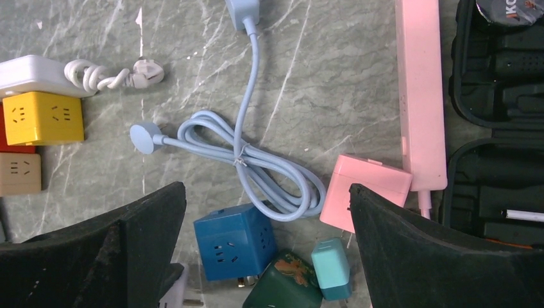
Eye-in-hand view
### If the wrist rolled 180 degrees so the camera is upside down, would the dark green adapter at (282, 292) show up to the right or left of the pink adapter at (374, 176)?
Right

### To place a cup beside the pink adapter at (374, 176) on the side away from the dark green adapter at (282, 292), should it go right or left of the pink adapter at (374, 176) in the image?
Right

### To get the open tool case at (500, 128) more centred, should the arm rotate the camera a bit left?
No

